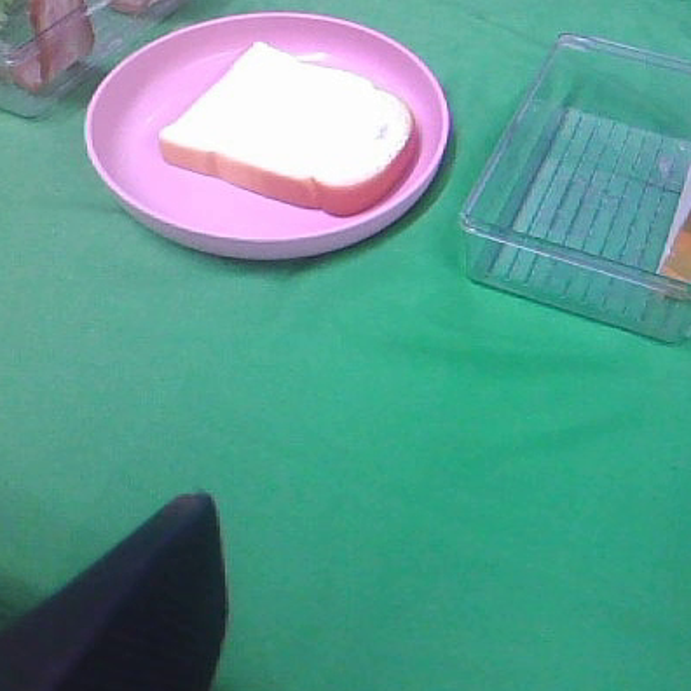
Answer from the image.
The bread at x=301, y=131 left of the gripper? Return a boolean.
True
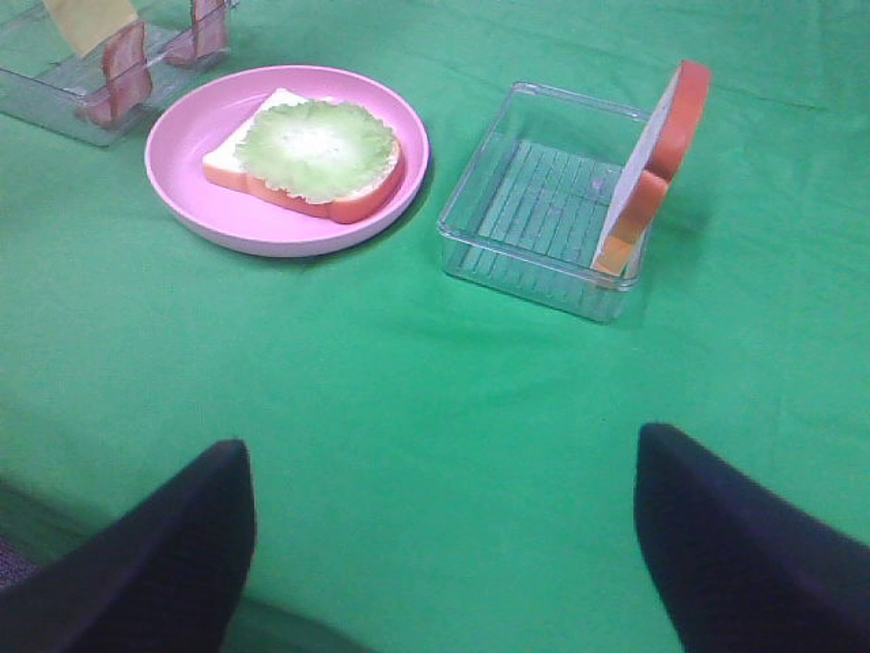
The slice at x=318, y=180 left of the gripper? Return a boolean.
True
